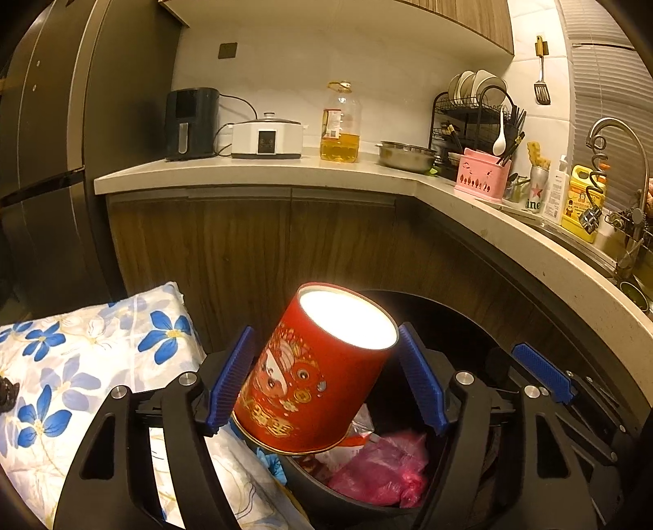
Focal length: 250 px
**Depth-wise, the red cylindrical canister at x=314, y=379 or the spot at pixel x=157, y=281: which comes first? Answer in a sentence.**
Between the red cylindrical canister at x=314, y=379 and the spot at pixel x=157, y=281, the one that comes first in depth is the red cylindrical canister at x=314, y=379.

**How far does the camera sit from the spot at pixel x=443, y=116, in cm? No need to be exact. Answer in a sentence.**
The camera is separated from the spot at pixel x=443, y=116 by 103 centimeters.

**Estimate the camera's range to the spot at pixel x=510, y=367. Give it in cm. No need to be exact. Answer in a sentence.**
The distance from the camera to the spot at pixel x=510, y=367 is 10 centimeters.

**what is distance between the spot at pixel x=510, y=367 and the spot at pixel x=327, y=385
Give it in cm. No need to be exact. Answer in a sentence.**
The distance from the spot at pixel x=510, y=367 to the spot at pixel x=327, y=385 is 10 centimeters.

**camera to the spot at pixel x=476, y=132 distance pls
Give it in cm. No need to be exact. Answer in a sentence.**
The spot at pixel x=476, y=132 is at a depth of 74 centimeters.

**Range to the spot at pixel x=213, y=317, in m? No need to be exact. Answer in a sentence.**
The spot at pixel x=213, y=317 has a depth from the camera of 0.79 meters.

